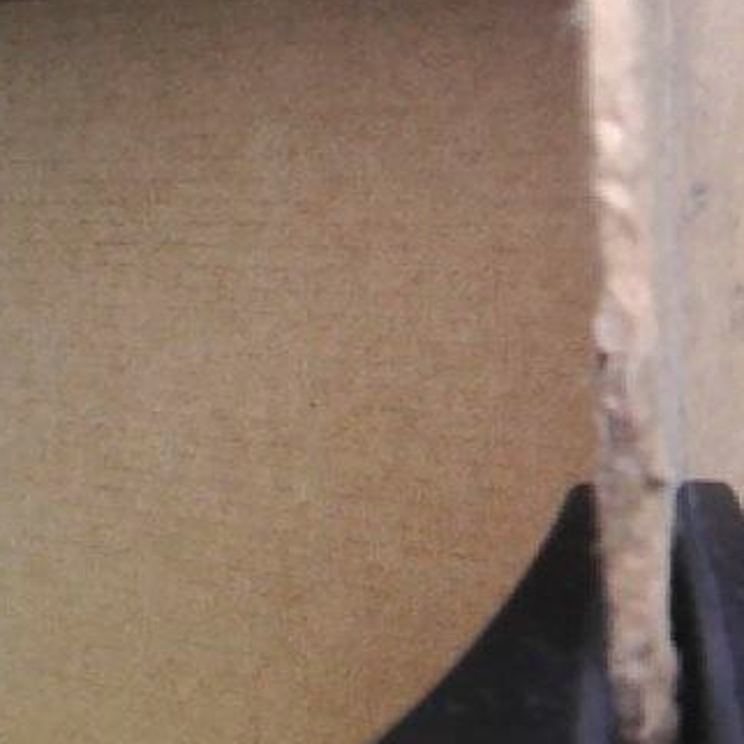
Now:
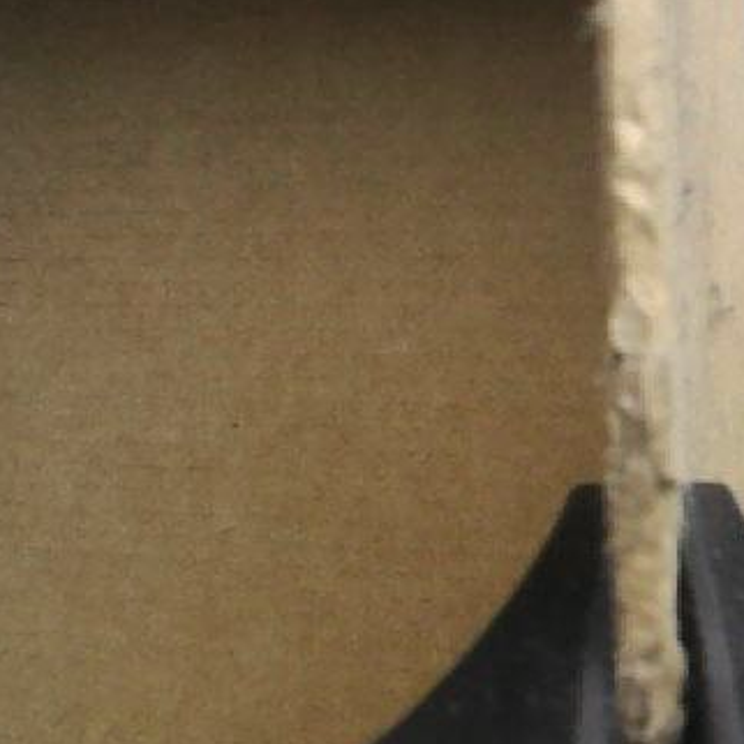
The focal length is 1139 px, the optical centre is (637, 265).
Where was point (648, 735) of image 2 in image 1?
moved
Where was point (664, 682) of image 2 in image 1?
moved
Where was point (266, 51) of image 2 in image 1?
out of view
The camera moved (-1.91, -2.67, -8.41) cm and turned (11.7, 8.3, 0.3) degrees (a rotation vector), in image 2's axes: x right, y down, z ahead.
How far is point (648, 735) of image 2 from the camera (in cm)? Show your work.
Match in image 1: it moved, so can't triangulate
Estimated depth: about 9.4 cm
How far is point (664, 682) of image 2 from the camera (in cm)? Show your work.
Match in image 1: it moved, so can't triangulate
Estimated depth: about 9.5 cm
